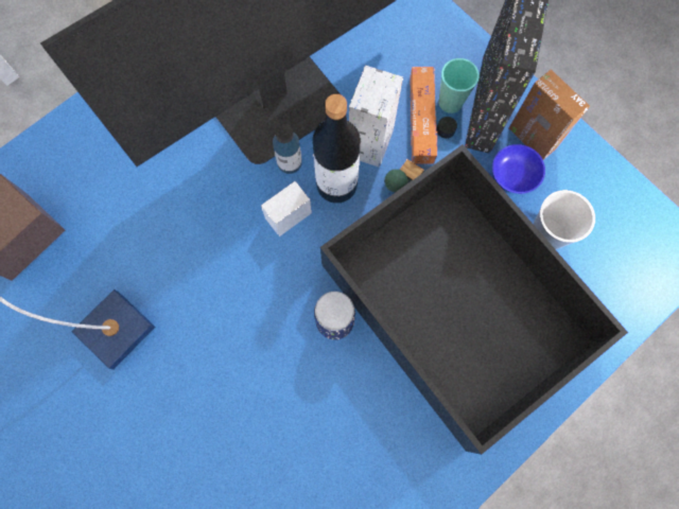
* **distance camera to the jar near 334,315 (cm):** 99.1
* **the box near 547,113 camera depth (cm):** 106.3
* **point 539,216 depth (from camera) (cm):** 104.8
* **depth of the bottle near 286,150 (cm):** 107.8
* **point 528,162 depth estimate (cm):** 116.9
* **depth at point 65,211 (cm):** 115.1
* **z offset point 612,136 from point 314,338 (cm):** 79.6
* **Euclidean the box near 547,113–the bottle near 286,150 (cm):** 44.8
